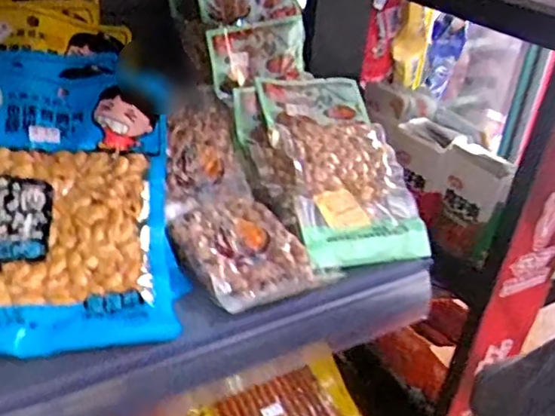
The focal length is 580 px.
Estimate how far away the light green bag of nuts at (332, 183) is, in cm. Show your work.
Endpoints: (312, 78), (374, 263)
Physical span: about 16.4 cm
Span in pixels = sqrt((374 - 312)^2 + (263 - 78)^2) = 195 px
Distance from the camera = focal length * physical span / span in pixels = 580 * 16.4 / 195 = 48.8 cm
